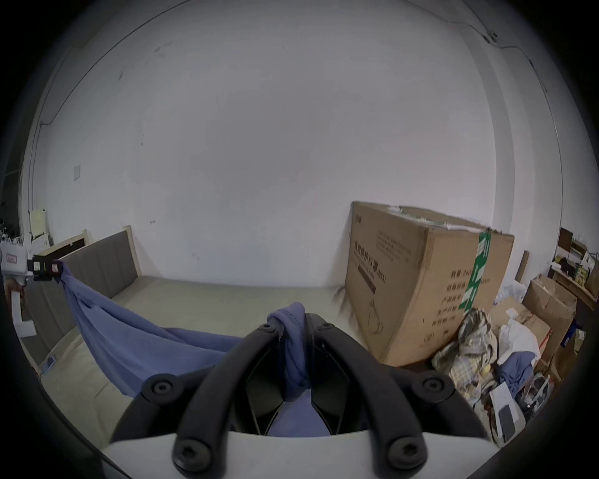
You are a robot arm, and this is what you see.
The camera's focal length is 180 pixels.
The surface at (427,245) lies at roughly 0.338 metres from the camera.
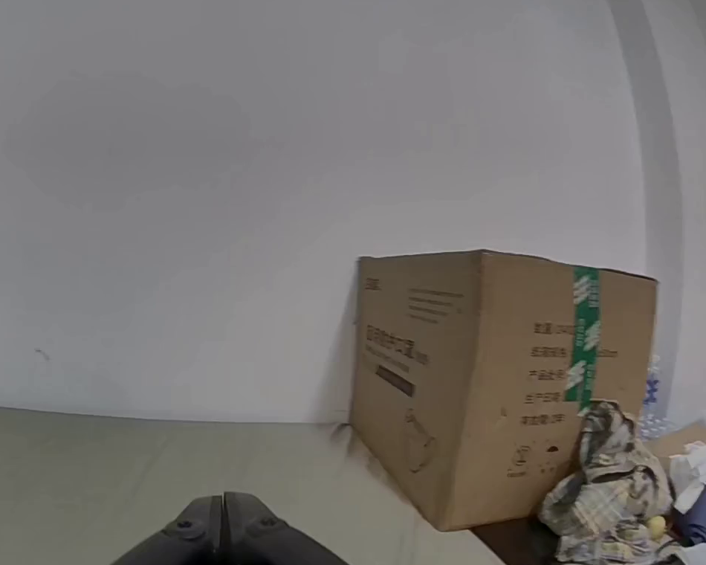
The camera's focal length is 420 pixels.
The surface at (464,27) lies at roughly 1.373 metres from the camera.
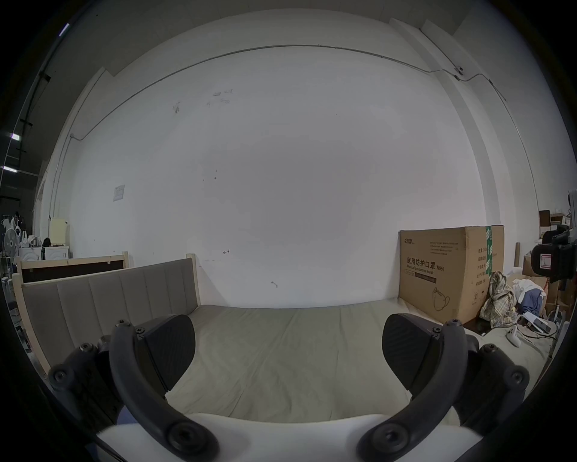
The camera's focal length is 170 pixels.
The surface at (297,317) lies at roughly 0.933 metres from the camera.
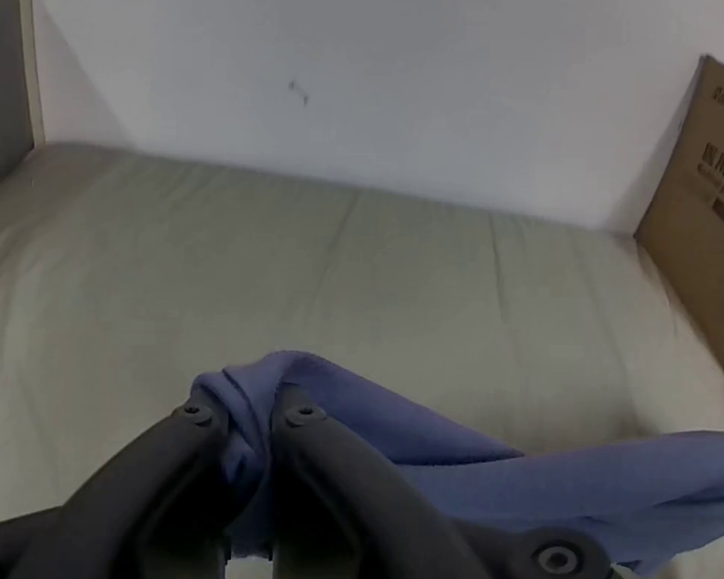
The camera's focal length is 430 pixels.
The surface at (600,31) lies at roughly 0.680 metres from the camera.
